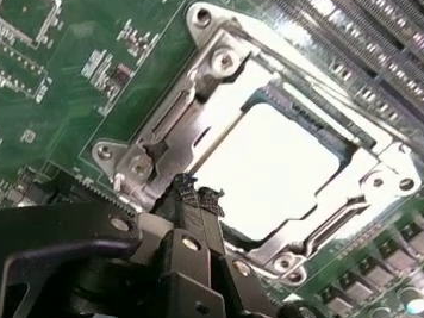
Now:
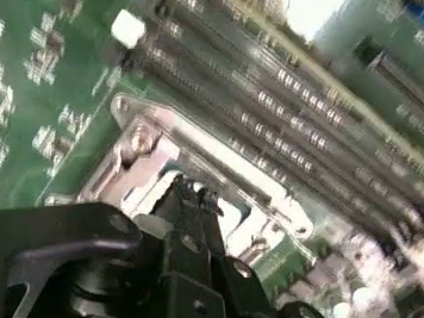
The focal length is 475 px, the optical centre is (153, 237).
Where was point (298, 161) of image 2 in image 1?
[415, 92]
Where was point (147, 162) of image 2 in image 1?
[227, 93]
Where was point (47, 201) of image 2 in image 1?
[94, 150]
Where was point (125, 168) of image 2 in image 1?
[200, 102]
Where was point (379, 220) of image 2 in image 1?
out of view
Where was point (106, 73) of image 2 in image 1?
out of view
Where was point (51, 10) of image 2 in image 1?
out of view
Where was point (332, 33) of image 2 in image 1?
out of view
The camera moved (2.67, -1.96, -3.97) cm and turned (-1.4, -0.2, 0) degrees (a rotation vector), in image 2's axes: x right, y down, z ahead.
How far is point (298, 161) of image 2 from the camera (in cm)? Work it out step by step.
In image 1: (415, 92)
Lens distortion: small
Without the rotation = (415, 92) rotated by (1.4, 0.2, 0) degrees = (419, 79)
Shift in x = 419 - 298 = 121 px
Pixels from centre = 419 - 153 = 266 px
Depth = (focal length * move right - pixels from centre * move ahead) / shift = (475 * 2.67 - 266 * (-3.97)) / 121 = (1268.25 - (-1056.02)) / 121 = 2324.27 / 121 = 19.2 cm
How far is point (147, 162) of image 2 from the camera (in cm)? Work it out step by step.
In image 1: (227, 93)
Lens distortion: small
Without the rotation = (227, 93) rotated by (1.4, 0.2, 0) degrees = (229, 80)
Shift in x = 229 - 147 = 82 px
Pixels from centre = 229 - 153 = 76 px
Depth = (focal length * move right - pixels from centre * move ahead) / shift = (475 * 2.67 - 76 * (-3.97)) / 82 = (1268.25 - (-301.72)) / 82 = 1569.97 / 82 = 19.1 cm
